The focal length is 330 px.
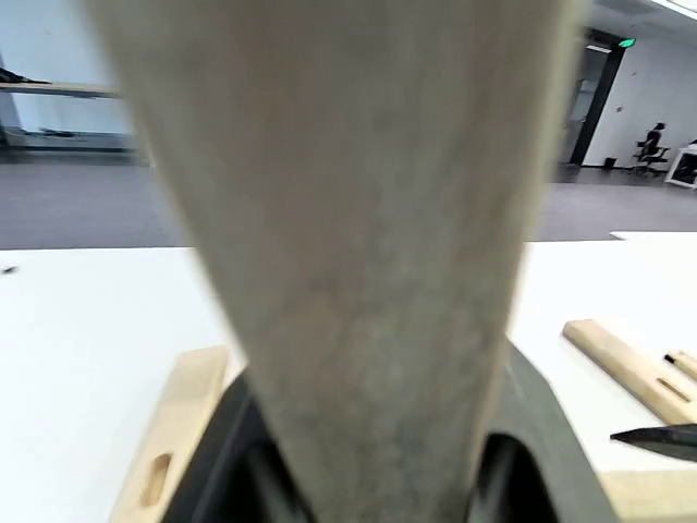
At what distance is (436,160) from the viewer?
4.0 cm

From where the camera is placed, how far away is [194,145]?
1.54 inches

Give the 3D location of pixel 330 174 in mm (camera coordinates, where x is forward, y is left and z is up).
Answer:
(41, 4, 13)

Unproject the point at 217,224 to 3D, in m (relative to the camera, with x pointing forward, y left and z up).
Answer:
(0.042, 0.018, 0.007)

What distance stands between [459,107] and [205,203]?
0.033 metres

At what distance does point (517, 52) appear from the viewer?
0.036 meters

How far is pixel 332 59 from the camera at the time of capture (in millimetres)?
37

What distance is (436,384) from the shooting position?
0.051 metres

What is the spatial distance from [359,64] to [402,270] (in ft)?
0.081

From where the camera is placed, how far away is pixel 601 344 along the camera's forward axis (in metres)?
0.348

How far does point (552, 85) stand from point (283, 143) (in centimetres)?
3.2

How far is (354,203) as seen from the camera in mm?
42

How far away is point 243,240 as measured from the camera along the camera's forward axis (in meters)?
0.043
